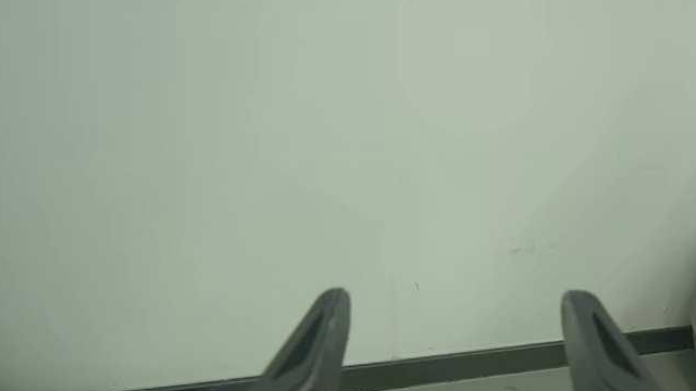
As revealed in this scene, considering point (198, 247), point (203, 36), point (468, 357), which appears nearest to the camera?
point (203, 36)

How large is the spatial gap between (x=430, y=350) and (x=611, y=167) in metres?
0.319

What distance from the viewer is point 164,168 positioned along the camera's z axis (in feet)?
1.757

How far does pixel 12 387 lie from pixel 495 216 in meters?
0.577

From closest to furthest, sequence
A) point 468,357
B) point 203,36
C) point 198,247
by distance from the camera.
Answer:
point 203,36 → point 198,247 → point 468,357

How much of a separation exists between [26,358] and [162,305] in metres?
0.163

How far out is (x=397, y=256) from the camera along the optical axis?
59.9 centimetres

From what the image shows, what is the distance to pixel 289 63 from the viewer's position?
0.499 m

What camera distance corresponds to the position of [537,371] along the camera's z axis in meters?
0.693

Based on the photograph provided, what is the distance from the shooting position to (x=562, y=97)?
0.524 m

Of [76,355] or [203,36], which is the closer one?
[203,36]

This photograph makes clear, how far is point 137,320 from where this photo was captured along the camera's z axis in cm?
61.1

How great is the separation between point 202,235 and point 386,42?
0.260 m

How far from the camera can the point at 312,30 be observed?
0.489 metres

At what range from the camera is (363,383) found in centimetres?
67.9

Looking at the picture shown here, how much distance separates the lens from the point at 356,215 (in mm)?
572

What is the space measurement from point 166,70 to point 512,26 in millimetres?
300

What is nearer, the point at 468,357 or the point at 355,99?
the point at 355,99

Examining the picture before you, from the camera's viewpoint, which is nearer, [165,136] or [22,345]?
[165,136]

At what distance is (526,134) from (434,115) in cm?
10.0

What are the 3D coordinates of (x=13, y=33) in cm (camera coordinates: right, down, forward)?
(-25.3, -12.2, 47.9)

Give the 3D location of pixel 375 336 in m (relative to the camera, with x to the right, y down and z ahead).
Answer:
(0.033, 0.174, 0.651)

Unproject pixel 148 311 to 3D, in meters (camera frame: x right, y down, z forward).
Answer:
(-0.212, 0.126, 0.607)
